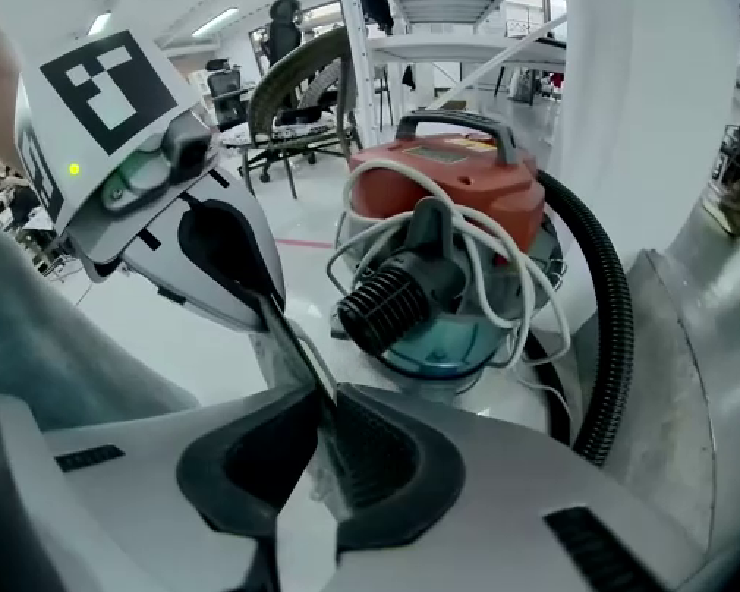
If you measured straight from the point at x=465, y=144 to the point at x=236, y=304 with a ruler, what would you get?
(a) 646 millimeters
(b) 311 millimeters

(b) 311 millimeters

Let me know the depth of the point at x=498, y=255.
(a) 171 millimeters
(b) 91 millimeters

(a) 171 millimeters

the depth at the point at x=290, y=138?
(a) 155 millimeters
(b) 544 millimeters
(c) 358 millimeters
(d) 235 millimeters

(b) 544 millimeters

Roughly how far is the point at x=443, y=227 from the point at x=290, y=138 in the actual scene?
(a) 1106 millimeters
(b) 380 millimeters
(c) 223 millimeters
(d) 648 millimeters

(d) 648 millimeters

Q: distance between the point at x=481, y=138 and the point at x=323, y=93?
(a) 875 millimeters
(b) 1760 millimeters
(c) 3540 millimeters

(a) 875 millimeters

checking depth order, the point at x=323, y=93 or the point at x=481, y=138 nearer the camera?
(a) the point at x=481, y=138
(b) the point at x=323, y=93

(a) the point at x=481, y=138

